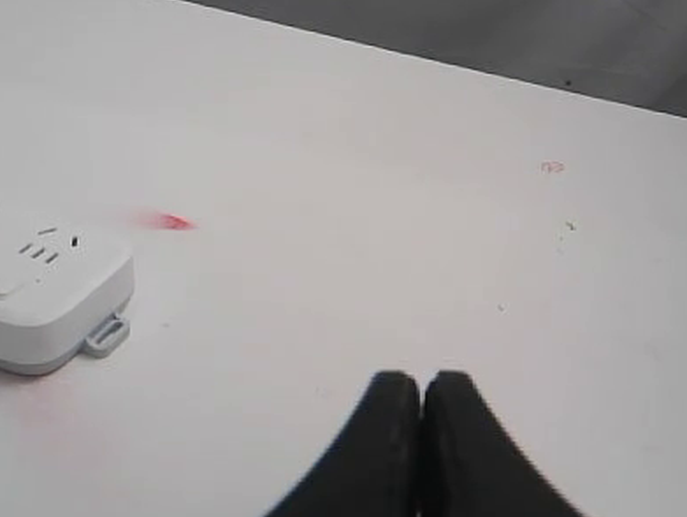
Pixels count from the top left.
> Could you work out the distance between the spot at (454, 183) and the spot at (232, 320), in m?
0.191 m
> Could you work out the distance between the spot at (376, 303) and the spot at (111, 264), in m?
0.125 m
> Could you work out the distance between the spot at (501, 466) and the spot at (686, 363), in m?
0.365 m
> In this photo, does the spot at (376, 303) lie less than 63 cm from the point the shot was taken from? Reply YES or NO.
YES
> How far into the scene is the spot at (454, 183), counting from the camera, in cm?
53.0 cm
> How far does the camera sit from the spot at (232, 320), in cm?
39.9 cm
